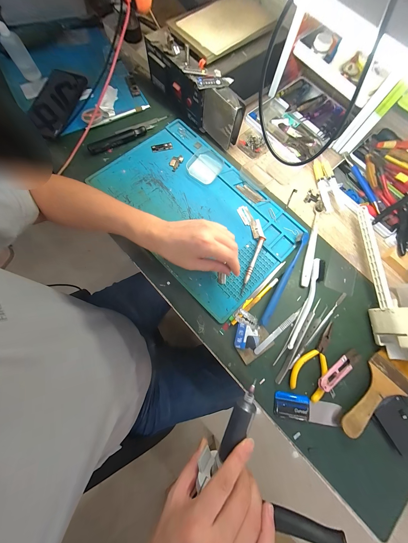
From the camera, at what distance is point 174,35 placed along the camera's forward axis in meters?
0.34

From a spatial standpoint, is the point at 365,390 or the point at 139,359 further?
the point at 139,359

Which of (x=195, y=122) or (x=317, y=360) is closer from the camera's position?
(x=317, y=360)

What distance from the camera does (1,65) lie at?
0.45 metres

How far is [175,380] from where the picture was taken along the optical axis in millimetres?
550

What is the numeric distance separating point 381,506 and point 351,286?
0.32 metres

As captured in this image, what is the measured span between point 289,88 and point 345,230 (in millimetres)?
359

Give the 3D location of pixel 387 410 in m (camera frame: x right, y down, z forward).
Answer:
(0.285, 0.217, 0.286)

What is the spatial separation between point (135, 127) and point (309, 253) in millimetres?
445

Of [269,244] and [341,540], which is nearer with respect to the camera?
[341,540]

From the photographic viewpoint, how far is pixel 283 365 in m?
0.30

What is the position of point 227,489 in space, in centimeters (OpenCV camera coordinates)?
(2.4, 22.2, 18.7)

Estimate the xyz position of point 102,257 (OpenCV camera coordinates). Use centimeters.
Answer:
(-59.5, -8.5, 109.9)

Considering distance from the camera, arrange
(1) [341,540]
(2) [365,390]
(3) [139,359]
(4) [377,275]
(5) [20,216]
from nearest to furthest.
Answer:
1. (1) [341,540]
2. (5) [20,216]
3. (2) [365,390]
4. (4) [377,275]
5. (3) [139,359]

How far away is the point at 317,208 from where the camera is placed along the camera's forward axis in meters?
0.37

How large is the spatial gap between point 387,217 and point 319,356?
313 millimetres

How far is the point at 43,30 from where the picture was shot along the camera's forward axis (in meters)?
0.45

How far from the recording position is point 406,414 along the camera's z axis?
0.927 ft

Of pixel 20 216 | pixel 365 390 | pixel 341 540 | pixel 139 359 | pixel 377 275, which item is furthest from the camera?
pixel 139 359

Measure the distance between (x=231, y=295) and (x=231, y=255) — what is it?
9.3 centimetres

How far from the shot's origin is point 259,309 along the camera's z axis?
0.32m

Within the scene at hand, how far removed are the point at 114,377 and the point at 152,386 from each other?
0.28m

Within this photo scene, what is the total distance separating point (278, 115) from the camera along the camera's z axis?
0.45 meters
